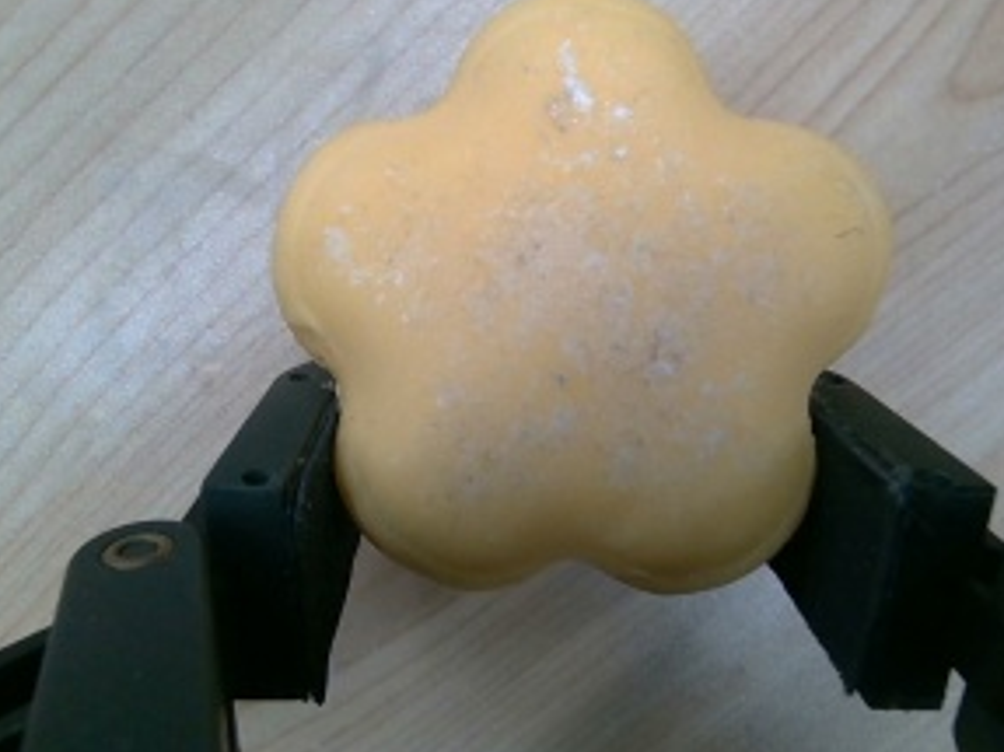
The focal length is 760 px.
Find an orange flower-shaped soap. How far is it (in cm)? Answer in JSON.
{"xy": [578, 253], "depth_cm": 6.8}
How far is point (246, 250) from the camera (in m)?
0.115
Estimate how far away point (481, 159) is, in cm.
6.9
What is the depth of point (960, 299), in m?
0.115
